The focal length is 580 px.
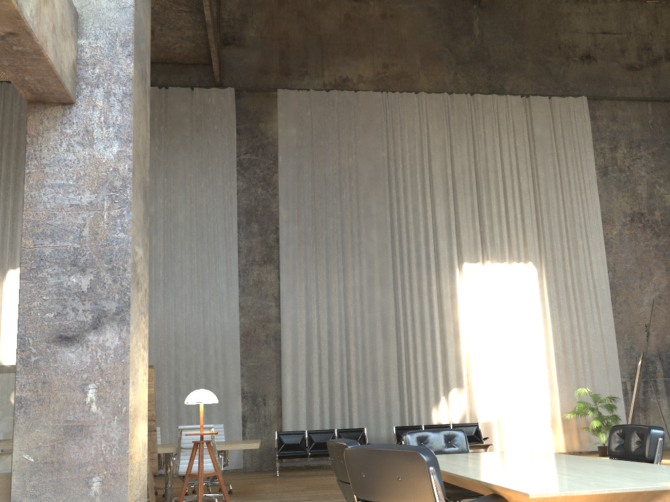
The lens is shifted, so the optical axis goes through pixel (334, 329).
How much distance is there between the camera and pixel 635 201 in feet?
46.5

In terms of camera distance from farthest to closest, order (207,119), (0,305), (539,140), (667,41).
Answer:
(667,41) → (539,140) → (207,119) → (0,305)

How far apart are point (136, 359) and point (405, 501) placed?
2348 mm

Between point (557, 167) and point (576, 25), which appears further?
point (576, 25)

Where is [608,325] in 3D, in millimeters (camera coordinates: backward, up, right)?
(-13408, 81, 6370)

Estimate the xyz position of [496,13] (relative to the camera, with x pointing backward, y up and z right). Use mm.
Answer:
(-14592, 8009, 4093)

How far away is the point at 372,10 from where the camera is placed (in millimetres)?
14202

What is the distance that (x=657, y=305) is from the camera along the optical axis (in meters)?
13.8

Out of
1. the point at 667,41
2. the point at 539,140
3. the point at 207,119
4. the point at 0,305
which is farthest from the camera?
the point at 667,41

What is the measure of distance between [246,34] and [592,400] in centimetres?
1178

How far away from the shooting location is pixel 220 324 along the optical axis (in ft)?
40.6

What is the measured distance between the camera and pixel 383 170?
1337 centimetres

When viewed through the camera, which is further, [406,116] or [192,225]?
[406,116]

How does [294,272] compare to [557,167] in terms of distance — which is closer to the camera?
[294,272]

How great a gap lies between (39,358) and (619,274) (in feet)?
44.0

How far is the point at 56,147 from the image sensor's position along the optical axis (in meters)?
4.03

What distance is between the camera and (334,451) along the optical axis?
3.79 metres

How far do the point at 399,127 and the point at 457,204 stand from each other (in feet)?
7.61

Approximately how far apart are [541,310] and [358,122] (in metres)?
6.11

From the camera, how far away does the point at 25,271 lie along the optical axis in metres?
3.87

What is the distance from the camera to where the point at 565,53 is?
14627 millimetres

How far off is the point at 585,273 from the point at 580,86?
4.93 m

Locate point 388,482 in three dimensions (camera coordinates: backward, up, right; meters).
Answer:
(-2.62, -0.70, 0.24)
